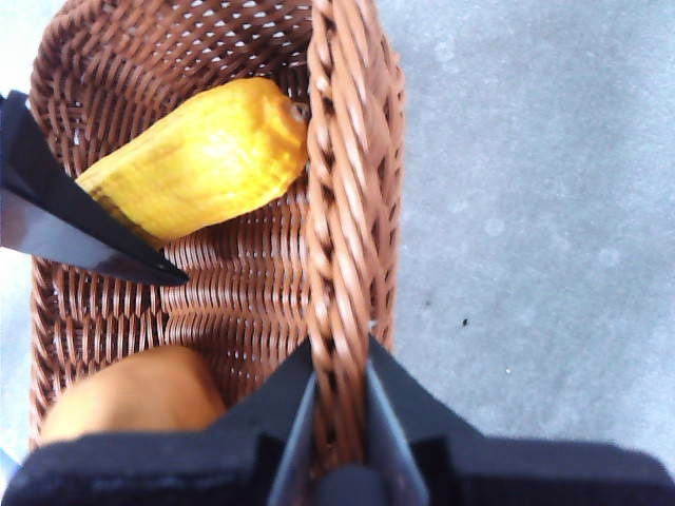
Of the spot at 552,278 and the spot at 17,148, the spot at 552,278 is lower.
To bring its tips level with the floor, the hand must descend 16.3 centimeters.
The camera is 29.1 centimeters above the floor.
